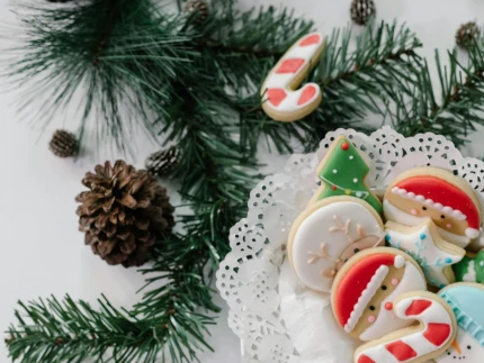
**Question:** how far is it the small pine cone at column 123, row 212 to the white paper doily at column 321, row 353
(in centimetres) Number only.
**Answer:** 16.3

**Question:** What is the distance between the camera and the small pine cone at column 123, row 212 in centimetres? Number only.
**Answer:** 79.2

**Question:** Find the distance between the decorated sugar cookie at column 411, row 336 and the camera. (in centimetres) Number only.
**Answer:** 73.1

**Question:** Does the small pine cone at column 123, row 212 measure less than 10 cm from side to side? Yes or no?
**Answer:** yes

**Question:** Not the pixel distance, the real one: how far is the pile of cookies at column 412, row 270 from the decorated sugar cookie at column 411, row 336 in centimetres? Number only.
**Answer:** 4.1

